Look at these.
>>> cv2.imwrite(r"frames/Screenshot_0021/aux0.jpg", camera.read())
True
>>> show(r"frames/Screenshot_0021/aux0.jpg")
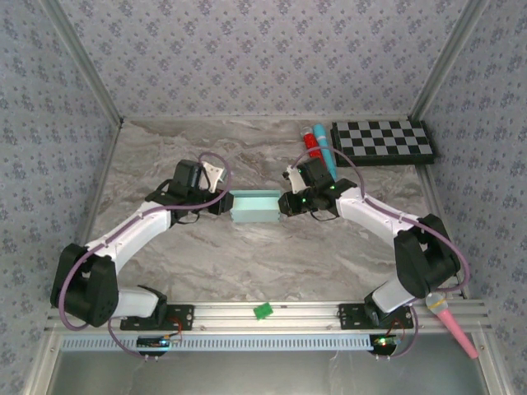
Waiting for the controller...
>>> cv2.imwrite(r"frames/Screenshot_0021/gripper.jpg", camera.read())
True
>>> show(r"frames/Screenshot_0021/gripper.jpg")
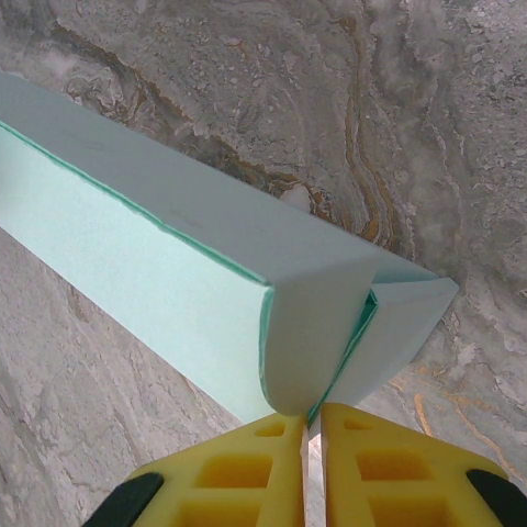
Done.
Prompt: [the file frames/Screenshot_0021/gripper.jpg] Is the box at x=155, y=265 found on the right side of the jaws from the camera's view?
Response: no

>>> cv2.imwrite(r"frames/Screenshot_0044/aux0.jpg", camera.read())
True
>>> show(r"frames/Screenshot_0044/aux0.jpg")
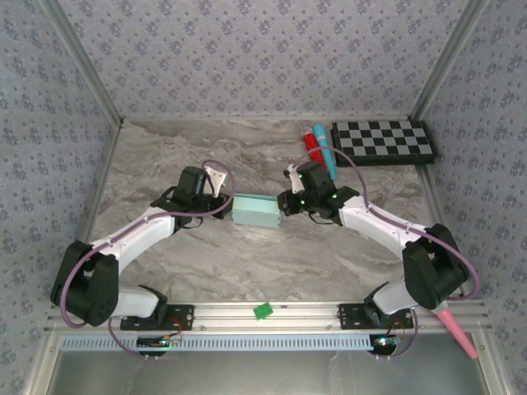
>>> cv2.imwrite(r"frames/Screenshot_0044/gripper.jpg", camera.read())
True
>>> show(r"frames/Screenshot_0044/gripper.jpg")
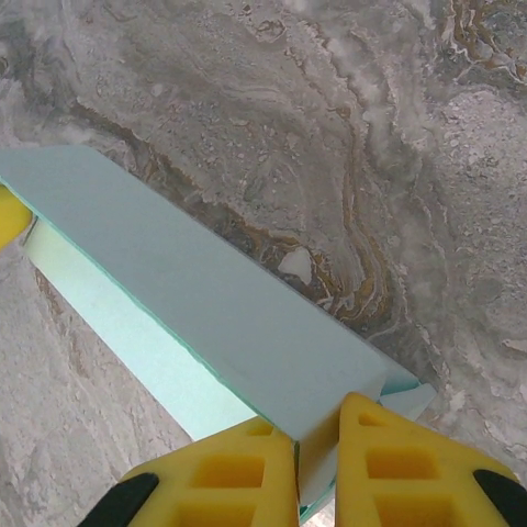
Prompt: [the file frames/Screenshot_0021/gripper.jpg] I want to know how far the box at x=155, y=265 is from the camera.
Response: roughly 10.3cm

